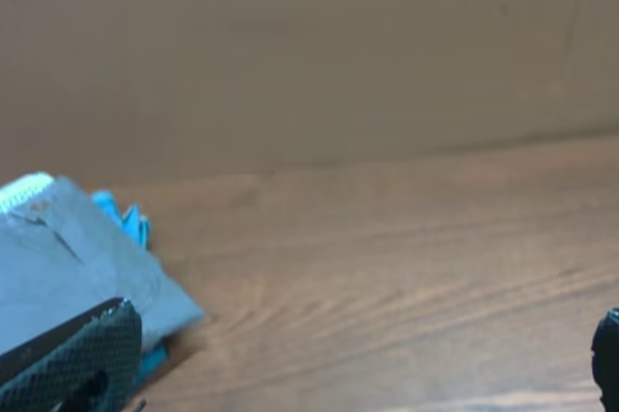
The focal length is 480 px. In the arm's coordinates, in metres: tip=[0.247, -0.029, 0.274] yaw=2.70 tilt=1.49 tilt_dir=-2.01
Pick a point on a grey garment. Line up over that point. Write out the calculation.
Grey garment: at (3, 273)
Where the gripper would land: below the picture
Offset right in the picture ≈ -0.292 m
Offset up in the picture ≈ 0.211 m
Picture right, in the arm's axes = (cos(yaw), sin(yaw)) = (cos(2.70), sin(2.70)) = (-0.904, 0.427)
Picture up, in the arm's axes = (-sin(yaw), cos(yaw)) = (-0.427, -0.904)
Move = offset right × picture right + offset up × picture up = -0.292 × (-0.904, 0.427) + 0.211 × (-0.427, -0.904) = (0.174, -0.315) m
Goal = tip + move = (0.247, -0.029) + (0.174, -0.315) = (0.421, -0.344) m
Length of the move = √(0.174² + (-0.315)²) = 0.360 m
Lined up before moving (within 0.02 m)? 0.360 ≥ 0.02, so no
